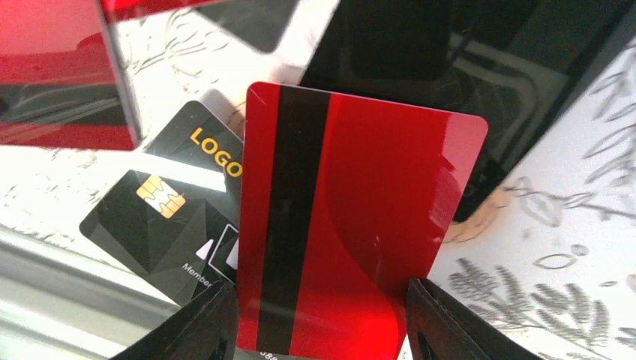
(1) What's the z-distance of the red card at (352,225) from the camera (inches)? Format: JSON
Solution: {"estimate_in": 3.3}
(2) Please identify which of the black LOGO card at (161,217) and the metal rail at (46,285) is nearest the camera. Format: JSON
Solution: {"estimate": "black LOGO card"}
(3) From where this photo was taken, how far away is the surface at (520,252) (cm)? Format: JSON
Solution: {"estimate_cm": 8.2}
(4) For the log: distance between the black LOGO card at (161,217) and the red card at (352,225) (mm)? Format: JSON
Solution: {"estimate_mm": 54}
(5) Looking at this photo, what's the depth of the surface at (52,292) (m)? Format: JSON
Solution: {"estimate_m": 0.116}
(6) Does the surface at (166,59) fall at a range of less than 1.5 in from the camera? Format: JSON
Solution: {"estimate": false}
